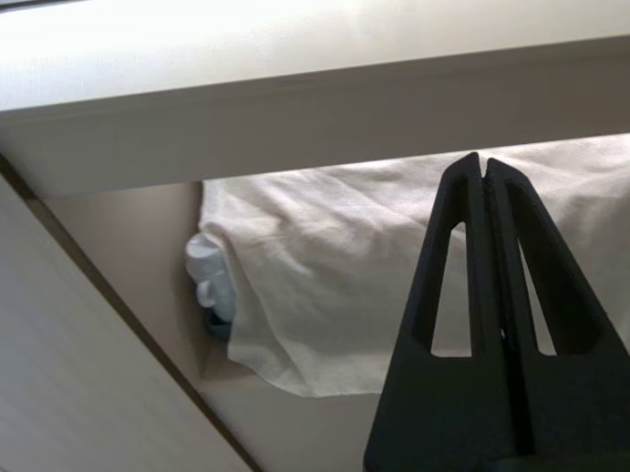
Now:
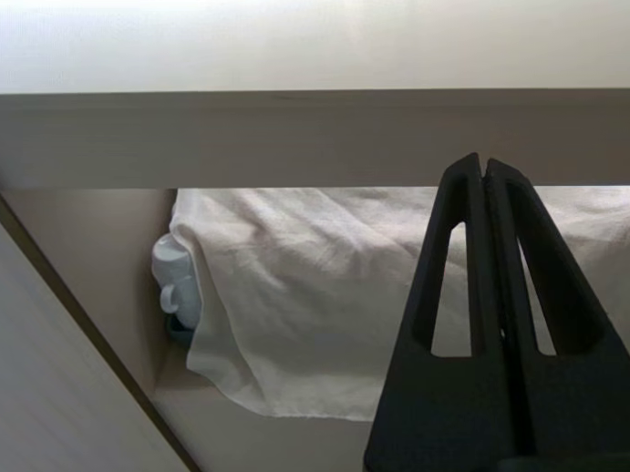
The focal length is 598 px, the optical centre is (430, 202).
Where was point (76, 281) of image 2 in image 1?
[118, 280]
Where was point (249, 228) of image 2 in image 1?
[273, 220]
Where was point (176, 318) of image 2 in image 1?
[214, 313]
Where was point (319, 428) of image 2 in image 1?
[359, 406]
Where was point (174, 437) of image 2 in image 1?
[224, 427]
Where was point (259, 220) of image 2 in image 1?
[282, 211]
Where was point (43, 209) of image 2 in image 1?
[82, 214]
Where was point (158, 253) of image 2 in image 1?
[191, 252]
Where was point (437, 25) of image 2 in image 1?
[426, 1]
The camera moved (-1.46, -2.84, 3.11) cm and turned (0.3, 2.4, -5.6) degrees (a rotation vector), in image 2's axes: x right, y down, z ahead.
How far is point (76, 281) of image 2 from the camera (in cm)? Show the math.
Same point in image 1: (118, 280)
Lens distortion: small
With the camera's turn undone = (118, 280) rotated by (-0.3, -2.4, 5.6) degrees = (79, 252)
Parallax in y = 252 − 281 = -29 px
Pixels from centre = 252 − 202 = 50 px
Depth = (focal length × move down − pixels from centre × move ahead) / parallax = (598 × (-2.84) − 50 × 3.11) / (-29) = (-1698.32 − 155.5) / (-29) = -1853.82 / (-29) = 63.9 cm
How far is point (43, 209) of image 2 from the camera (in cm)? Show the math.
Same point in image 1: (82, 214)
Lens distortion: small
With the camera's turn undone = (82, 214) rotated by (-0.3, -2.4, 5.6) degrees = (48, 181)
Parallax in y = 181 − 209 = -28 px
Pixels from centre = 181 − 202 = -21 px
Depth = (focal length × move down − pixels from centre × move ahead) / parallax = (598 × (-2.84) − (-21) × 3.11) / (-28) = (-1698.32 − (-65.31)) / (-28) = -1633.01 / (-28) = 58.3 cm
